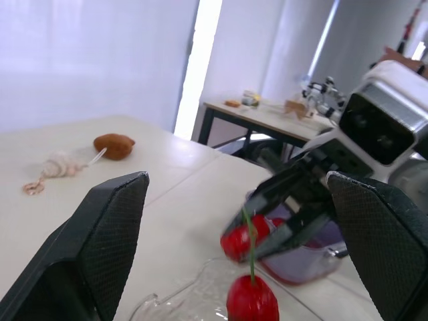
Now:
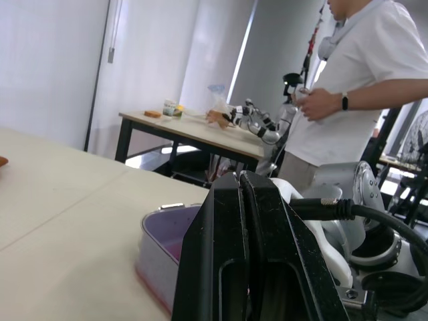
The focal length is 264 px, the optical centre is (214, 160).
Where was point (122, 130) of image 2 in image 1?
[205, 117]
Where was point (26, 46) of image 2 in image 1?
[137, 47]
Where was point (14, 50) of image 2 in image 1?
[129, 51]
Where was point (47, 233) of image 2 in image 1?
[170, 199]
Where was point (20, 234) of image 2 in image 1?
[153, 198]
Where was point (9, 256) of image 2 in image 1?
[150, 212]
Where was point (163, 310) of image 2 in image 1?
[261, 267]
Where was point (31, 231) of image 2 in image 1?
[159, 196]
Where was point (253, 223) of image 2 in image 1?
on the gripper
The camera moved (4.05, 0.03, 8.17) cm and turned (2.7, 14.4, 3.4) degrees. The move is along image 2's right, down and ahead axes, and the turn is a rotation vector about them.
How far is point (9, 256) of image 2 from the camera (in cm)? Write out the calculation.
In image 1: (150, 212)
Lens distortion: too large to triangulate
Depth by eye ≈ 31.1 cm
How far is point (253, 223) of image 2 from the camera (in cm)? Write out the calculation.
In image 1: it moves with the camera, so can't triangulate
Depth by eye ≈ 6.5 cm
